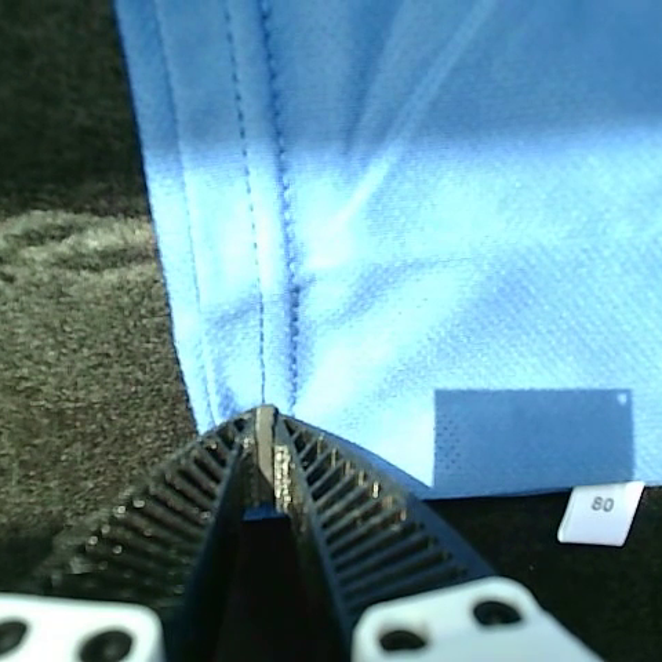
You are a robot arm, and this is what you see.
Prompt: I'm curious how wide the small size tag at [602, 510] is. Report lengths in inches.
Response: 0.6 in.

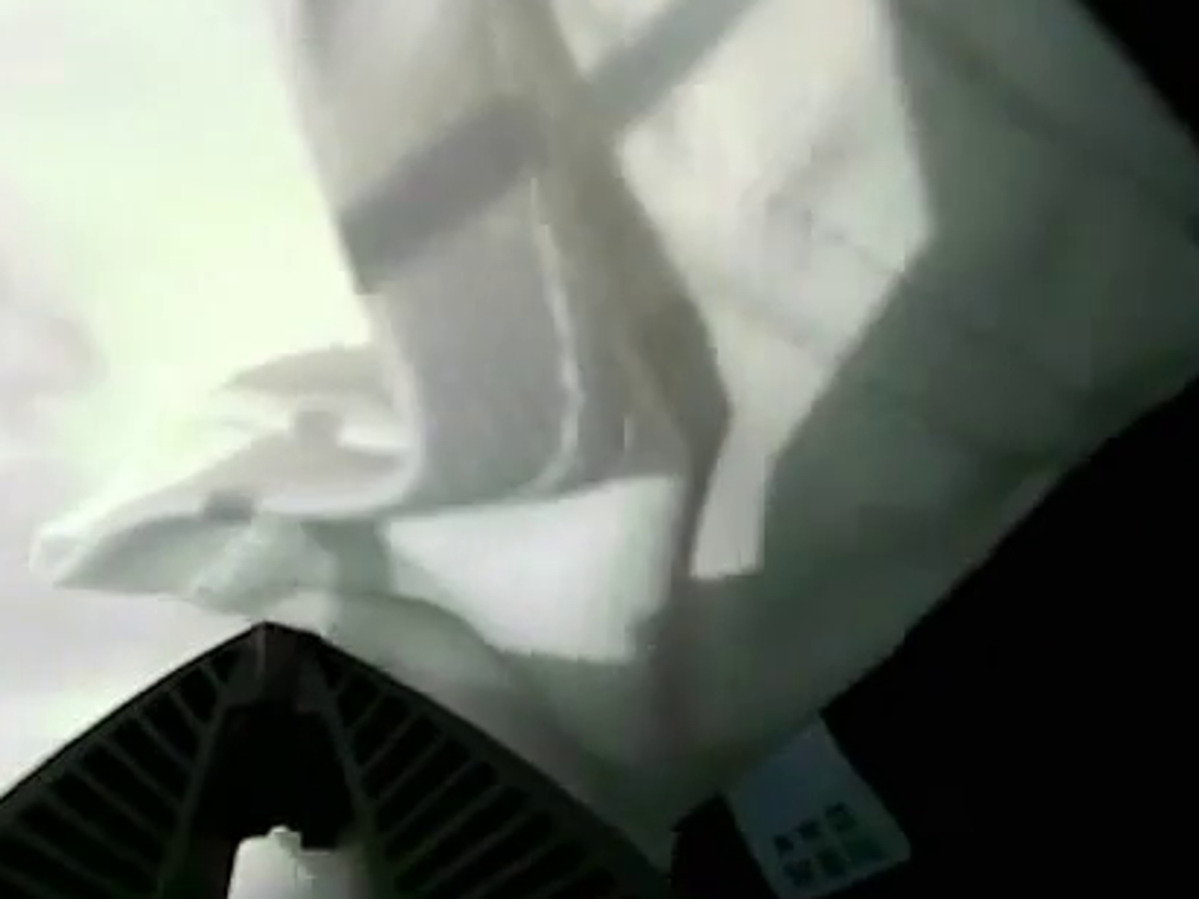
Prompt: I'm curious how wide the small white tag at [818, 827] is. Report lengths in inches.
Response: 0.6 in.

